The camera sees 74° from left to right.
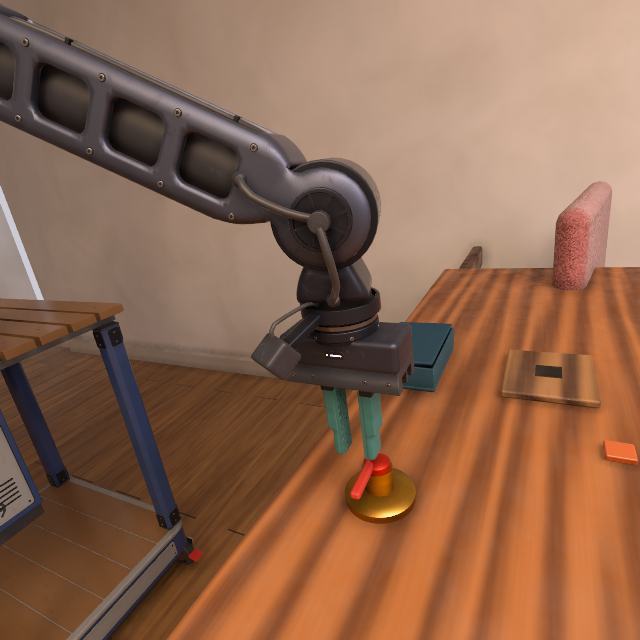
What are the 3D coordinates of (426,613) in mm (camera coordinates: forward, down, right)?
(338, 234, 85)

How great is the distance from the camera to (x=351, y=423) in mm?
593

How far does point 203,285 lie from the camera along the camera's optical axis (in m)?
2.434

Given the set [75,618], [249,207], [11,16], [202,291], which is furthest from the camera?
[202,291]

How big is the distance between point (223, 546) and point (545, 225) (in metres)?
1.571

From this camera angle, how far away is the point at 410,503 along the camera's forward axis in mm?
434

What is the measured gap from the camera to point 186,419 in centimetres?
209.5

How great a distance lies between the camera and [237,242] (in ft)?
7.255

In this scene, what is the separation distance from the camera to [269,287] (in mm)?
2227

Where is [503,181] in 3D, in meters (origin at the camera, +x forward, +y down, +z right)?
(1.563, -0.511, 0.677)

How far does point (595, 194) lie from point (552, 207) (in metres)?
0.474

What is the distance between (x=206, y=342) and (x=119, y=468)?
3.129 ft

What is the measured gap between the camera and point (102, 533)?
1.251m

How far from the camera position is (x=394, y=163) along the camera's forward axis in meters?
1.712

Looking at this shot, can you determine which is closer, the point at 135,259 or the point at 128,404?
the point at 128,404

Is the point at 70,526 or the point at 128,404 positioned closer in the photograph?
the point at 128,404

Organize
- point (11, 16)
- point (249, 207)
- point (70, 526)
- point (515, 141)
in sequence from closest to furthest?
point (249, 207), point (11, 16), point (70, 526), point (515, 141)

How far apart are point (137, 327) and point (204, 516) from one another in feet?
5.644

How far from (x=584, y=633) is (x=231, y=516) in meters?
1.333

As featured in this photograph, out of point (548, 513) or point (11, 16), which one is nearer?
point (11, 16)

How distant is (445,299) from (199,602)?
81.5cm

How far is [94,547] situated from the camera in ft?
3.956

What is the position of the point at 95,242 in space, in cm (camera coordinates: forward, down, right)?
(271.7, -49.7, -144.0)
